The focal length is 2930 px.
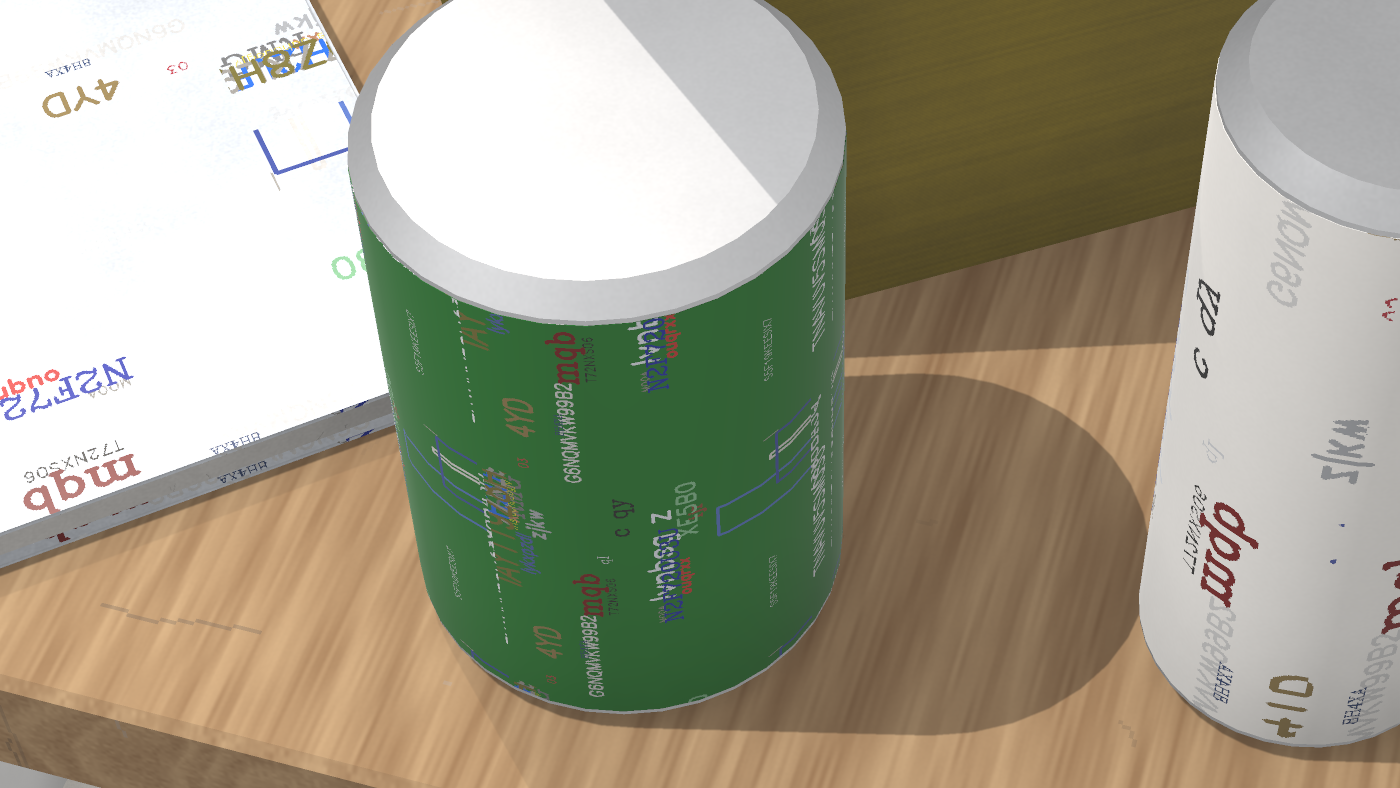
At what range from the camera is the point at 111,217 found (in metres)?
0.558

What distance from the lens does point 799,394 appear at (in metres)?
0.447

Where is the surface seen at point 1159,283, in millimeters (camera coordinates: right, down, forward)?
(87, -21, 551)

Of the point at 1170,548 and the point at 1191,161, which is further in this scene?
the point at 1191,161

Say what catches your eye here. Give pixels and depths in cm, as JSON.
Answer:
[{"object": "can", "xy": [612, 334], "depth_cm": 41.4}]

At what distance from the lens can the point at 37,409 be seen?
529mm

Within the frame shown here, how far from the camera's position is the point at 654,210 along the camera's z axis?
418mm

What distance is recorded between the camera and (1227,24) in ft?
1.726

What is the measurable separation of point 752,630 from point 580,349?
0.085m

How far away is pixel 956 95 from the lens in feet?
1.698

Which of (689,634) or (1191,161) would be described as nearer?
(689,634)

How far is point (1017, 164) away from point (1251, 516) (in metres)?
0.116

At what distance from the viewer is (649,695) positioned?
48.6 centimetres

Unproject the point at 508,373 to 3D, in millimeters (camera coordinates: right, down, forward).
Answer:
(-28, -3, 424)

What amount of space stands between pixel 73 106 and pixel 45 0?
3.2 centimetres

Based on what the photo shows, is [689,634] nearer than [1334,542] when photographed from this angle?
No

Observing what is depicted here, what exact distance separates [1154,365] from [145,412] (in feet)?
0.604

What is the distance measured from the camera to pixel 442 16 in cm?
44.5
